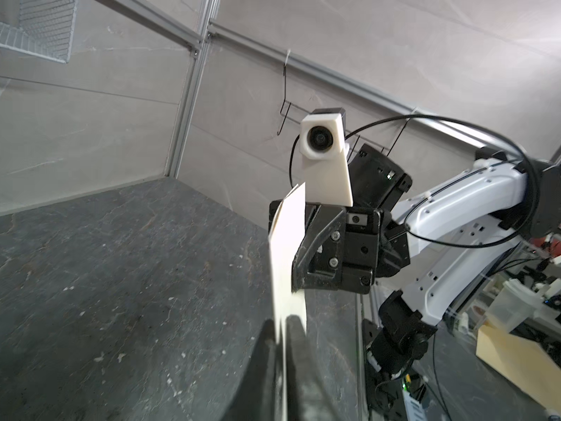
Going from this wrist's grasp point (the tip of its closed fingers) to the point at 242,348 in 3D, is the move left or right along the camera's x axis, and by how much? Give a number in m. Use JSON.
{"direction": "left", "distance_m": 0.064}

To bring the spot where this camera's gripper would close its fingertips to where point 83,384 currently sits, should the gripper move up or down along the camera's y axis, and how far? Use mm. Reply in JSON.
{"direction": "down", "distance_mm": 146}

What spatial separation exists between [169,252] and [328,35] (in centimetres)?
66.8

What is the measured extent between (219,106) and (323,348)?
0.712 metres

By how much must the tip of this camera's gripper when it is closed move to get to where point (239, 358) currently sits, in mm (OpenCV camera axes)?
(-66, 176, 296)

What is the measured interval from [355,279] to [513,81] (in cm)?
69.3

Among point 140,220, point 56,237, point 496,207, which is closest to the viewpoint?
point 496,207

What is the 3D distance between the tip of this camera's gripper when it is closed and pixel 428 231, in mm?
302

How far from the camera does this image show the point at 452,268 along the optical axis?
0.401m

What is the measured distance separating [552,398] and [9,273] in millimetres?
1152

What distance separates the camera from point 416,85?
607mm

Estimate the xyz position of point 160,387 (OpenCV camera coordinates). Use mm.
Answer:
(-157, 215, 318)

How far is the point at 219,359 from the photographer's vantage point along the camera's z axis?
37.7 centimetres

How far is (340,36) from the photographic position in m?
0.625

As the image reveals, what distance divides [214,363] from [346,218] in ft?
1.011

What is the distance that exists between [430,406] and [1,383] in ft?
2.113

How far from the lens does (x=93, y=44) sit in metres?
0.468

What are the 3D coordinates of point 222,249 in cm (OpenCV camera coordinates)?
(-14.7, 9.2, 60.4)

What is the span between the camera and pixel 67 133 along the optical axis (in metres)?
0.498

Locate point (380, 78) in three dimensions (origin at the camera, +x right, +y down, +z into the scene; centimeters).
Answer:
(27.3, -33.6, 62.5)

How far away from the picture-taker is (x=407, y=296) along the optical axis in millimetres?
443

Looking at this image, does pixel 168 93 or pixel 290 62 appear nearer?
pixel 290 62

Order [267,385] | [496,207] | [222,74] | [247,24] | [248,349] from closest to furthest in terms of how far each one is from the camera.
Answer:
1. [267,385]
2. [496,207]
3. [248,349]
4. [247,24]
5. [222,74]

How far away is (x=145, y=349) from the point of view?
34.7 cm

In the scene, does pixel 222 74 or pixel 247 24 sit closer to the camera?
pixel 247 24

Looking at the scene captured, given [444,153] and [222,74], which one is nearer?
[444,153]

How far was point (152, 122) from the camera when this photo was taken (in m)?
0.698
